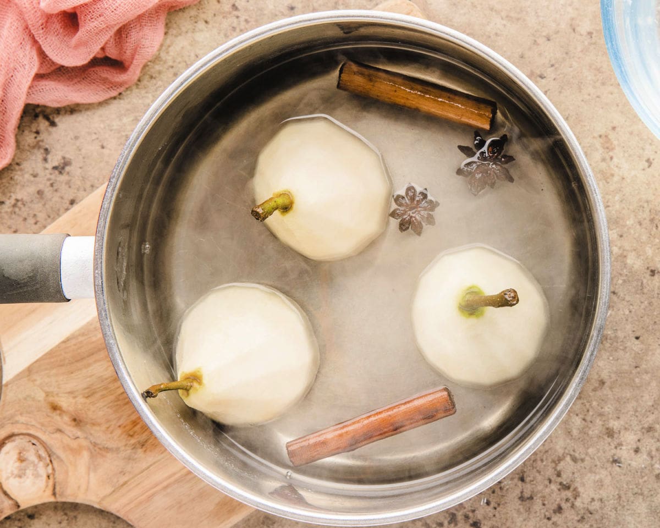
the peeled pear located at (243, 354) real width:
2.4 inches
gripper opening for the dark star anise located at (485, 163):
1.1 inches
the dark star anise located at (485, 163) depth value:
13.7 inches
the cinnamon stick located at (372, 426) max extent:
3.0 inches
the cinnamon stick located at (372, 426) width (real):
0.5 inches
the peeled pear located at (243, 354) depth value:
12.9 inches
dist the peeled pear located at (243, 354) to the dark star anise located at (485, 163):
5.3 inches
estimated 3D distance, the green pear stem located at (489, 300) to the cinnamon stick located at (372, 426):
3.3 inches
